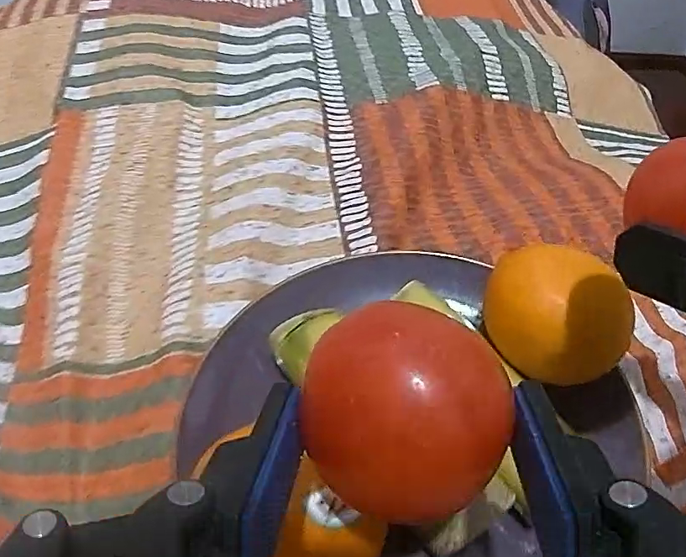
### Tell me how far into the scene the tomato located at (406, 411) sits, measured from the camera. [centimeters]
Roughly 9 centimeters.

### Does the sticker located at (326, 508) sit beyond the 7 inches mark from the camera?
No.

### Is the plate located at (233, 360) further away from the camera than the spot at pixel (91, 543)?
Yes.

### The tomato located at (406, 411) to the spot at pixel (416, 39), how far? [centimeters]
Roughly 37 centimeters.

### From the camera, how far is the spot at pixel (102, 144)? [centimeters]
Roughly 30 centimeters.

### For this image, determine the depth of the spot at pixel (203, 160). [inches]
Roughly 12 inches.

